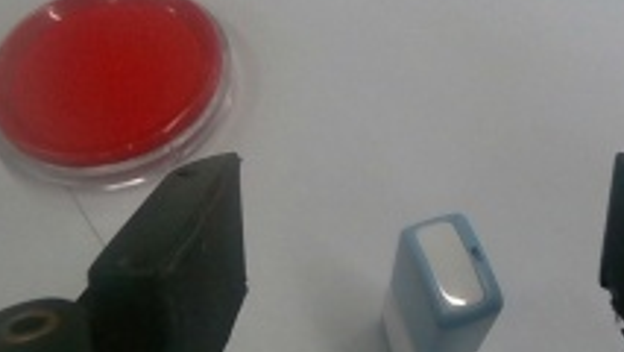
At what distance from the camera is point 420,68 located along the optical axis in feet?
0.73

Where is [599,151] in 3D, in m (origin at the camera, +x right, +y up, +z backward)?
(0.095, 0.008, -0.201)

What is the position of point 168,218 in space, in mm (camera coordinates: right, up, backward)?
(-18, -5, -84)

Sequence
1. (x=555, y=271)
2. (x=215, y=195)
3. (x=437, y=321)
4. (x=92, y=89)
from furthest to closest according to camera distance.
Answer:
(x=92, y=89) → (x=555, y=271) → (x=437, y=321) → (x=215, y=195)

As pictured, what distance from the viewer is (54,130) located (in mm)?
202

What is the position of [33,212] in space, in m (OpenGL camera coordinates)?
(-0.085, -0.011, -0.203)

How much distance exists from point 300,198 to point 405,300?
0.07 meters

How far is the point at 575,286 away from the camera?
179 mm

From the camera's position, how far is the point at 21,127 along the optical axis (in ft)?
0.67

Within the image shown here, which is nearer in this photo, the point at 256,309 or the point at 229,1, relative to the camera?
the point at 256,309

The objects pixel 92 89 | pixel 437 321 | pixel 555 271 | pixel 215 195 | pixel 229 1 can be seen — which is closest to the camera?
pixel 215 195

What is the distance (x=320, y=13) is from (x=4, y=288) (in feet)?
0.46

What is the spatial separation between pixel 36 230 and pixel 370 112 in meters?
0.11

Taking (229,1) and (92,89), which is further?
(229,1)

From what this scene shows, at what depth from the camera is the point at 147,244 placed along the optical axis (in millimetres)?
77

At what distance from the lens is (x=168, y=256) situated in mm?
75

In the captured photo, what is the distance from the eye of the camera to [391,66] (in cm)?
22.5

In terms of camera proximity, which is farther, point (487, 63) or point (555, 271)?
point (487, 63)

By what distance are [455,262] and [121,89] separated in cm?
13.3

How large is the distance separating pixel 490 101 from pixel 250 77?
84 millimetres

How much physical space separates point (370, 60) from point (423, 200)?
0.06 metres

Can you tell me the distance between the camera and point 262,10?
0.796 feet

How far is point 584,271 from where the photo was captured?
0.18m
